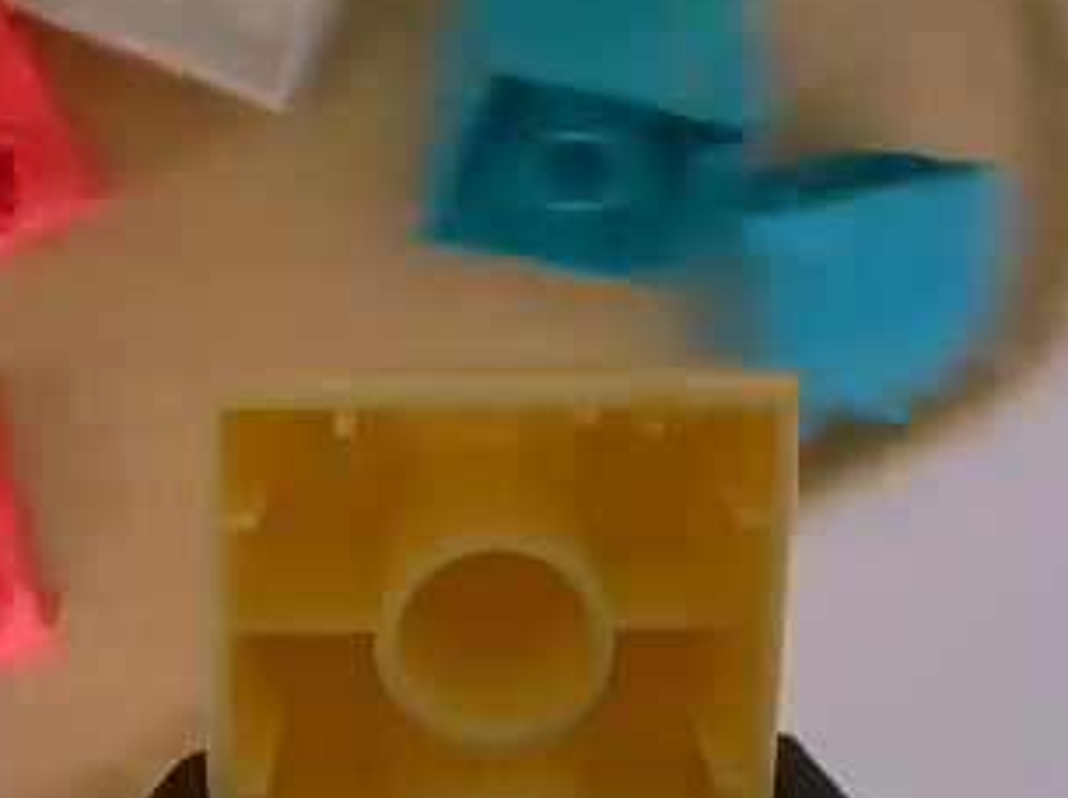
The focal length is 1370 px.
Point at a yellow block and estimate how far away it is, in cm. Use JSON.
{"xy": [498, 526], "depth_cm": 7.8}
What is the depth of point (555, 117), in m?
0.15
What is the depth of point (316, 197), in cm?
17.0
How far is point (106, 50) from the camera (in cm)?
16.3
